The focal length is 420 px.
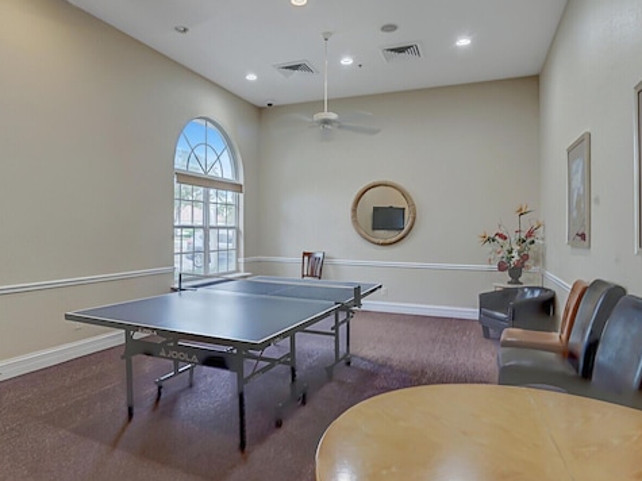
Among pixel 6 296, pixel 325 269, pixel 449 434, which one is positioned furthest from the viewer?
pixel 325 269

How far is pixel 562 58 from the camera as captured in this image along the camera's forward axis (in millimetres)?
4152

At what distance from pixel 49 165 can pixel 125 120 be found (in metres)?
1.04

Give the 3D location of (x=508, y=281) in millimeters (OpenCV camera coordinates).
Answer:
(2379, 521, 5599)

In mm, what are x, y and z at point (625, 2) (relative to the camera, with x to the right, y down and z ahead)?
(1698, -1345, 2473)

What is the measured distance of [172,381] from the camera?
3356 millimetres

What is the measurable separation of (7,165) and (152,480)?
2.78 m

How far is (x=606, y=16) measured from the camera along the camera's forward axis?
111 inches

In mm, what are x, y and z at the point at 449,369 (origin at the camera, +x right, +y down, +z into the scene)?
(1136, 1155, 3903)

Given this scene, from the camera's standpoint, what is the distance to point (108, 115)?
415 cm

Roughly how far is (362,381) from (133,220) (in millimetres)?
2972

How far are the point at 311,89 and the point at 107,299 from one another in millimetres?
4055

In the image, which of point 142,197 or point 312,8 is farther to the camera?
point 142,197

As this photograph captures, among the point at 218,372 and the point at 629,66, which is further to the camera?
the point at 218,372

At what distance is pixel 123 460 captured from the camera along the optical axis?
2.22m

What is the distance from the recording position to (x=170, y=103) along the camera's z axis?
500 cm

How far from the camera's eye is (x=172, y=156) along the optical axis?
501cm

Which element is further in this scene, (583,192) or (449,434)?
(583,192)

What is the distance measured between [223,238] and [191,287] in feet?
8.38

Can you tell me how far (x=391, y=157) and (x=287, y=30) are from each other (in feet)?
8.83

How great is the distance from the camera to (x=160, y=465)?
7.20ft

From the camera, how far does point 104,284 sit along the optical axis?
13.6ft

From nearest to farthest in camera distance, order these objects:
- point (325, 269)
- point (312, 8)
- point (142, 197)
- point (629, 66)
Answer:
1. point (629, 66)
2. point (312, 8)
3. point (142, 197)
4. point (325, 269)
